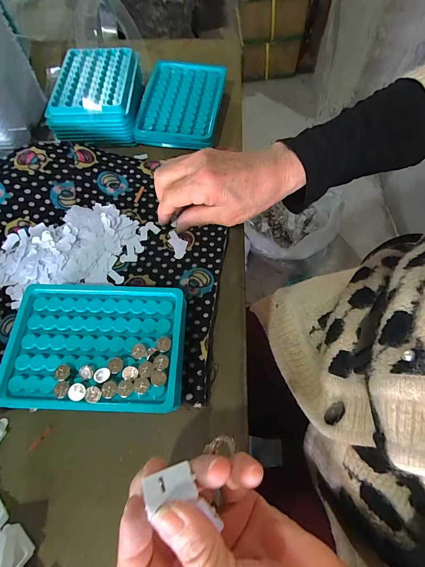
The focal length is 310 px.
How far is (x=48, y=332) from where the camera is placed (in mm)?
246

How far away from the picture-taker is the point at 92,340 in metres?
0.242

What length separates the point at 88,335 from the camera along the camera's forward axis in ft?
0.799

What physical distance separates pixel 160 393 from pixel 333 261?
1.053 metres

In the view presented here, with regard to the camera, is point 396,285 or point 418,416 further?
point 396,285

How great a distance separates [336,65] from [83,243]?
1.439 meters

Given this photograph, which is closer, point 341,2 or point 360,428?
point 360,428

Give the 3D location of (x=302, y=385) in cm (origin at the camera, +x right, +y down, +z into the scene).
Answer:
(8.9, 10.1, 30.7)

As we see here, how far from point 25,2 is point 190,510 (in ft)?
5.552

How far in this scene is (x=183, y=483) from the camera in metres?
0.167

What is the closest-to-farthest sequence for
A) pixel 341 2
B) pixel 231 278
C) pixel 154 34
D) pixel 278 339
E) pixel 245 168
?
pixel 245 168 < pixel 231 278 < pixel 278 339 < pixel 341 2 < pixel 154 34

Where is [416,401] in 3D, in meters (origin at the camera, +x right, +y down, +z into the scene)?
(0.117, 0.067, 0.177)

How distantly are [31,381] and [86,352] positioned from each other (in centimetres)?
4.2

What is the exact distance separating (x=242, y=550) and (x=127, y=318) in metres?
0.167

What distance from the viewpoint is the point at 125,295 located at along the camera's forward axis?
0.845 feet

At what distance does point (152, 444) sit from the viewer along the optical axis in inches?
9.52

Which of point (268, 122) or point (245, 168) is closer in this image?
point (245, 168)

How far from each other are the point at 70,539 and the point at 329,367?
0.241m

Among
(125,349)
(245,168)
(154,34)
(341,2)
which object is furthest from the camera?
(154,34)

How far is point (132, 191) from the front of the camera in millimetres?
338

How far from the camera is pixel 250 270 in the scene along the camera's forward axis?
1.151 metres

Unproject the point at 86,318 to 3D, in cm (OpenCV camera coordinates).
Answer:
(-10.2, 2.9, 25.0)

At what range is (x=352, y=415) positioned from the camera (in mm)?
248
